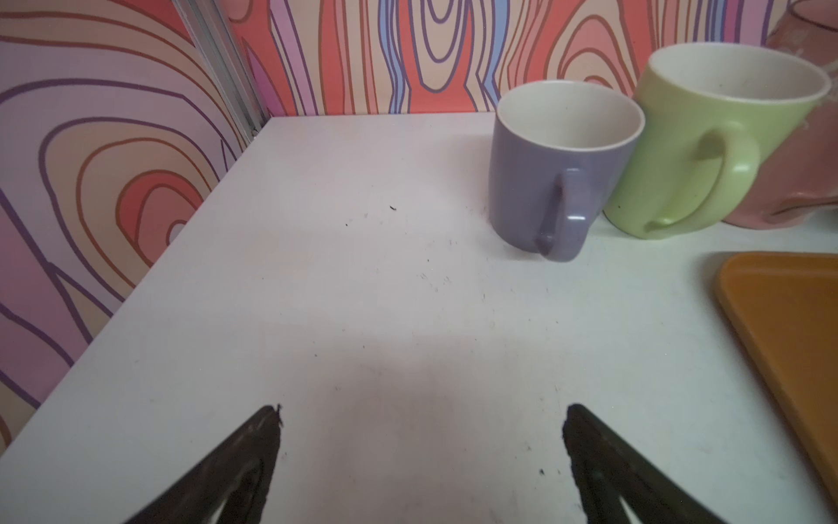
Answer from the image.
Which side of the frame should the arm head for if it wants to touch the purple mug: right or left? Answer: right
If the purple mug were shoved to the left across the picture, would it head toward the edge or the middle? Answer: the middle
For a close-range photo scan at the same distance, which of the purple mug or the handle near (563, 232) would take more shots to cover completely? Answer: the purple mug
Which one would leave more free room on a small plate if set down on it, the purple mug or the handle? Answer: the handle
